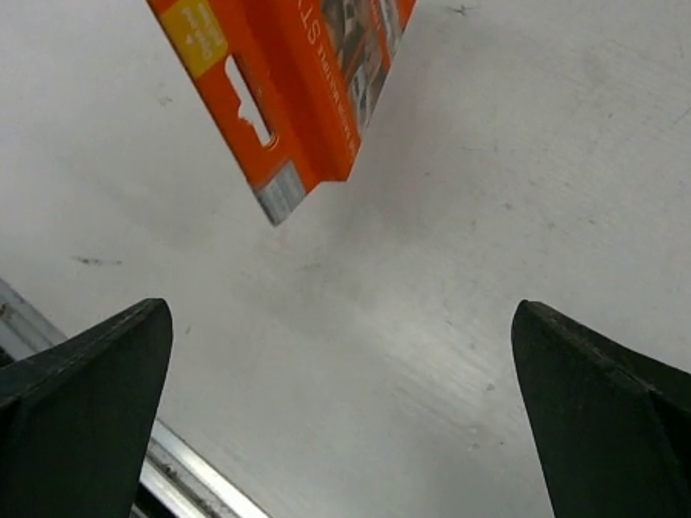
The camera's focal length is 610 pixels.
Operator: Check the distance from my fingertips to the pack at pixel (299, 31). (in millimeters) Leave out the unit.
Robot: 80
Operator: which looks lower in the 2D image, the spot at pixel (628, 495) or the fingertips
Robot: the spot at pixel (628, 495)
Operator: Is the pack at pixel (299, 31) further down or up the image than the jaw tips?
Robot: up
